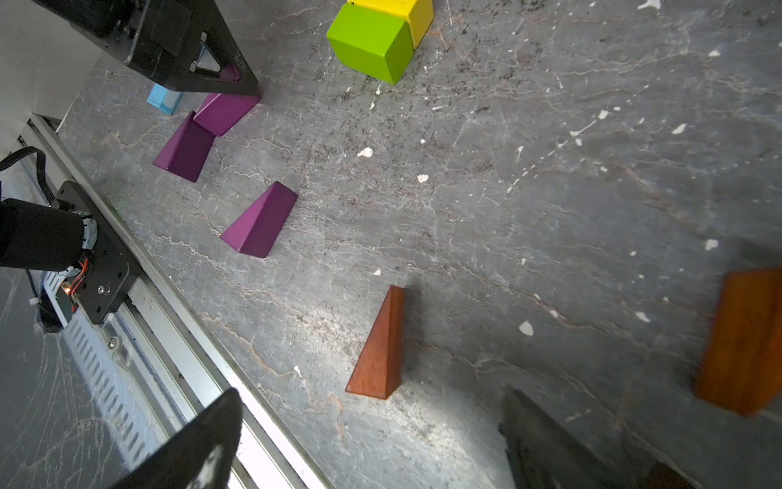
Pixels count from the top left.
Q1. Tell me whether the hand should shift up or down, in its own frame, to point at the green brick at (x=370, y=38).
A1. It's up in the gripper's frame.

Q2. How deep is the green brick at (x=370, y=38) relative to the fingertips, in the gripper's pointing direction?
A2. Close to 18.0 centimetres.

